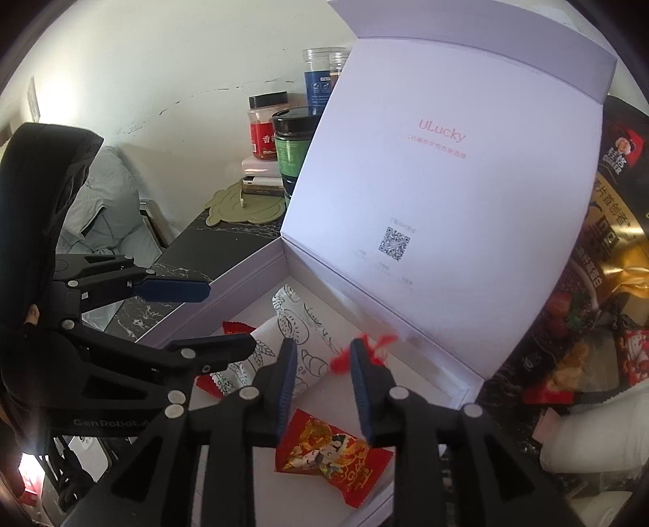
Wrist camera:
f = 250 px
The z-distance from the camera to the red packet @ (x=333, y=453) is 5.7 in.
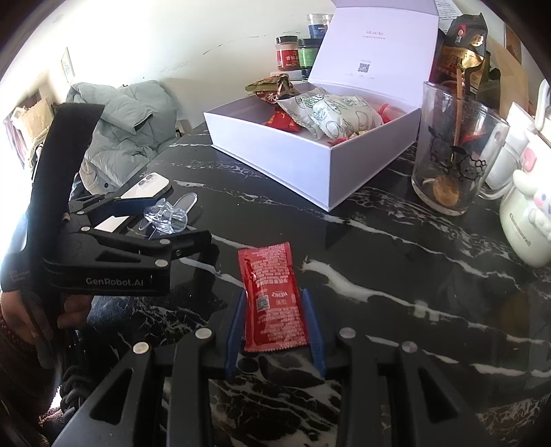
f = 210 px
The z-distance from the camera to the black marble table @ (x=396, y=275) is 5.1 in.
